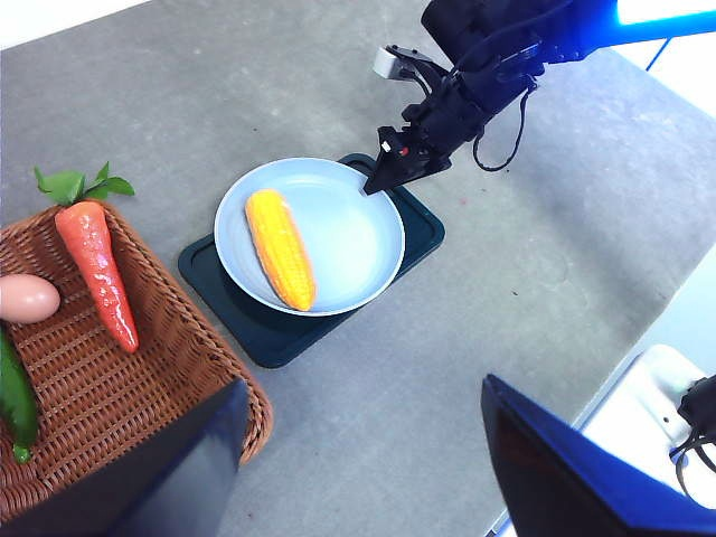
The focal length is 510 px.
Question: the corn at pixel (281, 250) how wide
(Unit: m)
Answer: ~0.048 meters

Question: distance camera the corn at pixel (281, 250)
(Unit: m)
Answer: ~0.517 meters

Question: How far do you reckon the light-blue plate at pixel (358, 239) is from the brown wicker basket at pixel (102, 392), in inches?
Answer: ~11.7 inches

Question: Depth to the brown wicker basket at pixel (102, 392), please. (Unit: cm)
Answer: ~44.4 centimeters

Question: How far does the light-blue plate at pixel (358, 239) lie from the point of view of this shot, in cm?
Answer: ~58.3 centimeters

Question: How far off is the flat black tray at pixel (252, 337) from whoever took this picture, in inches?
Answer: ~19.7 inches

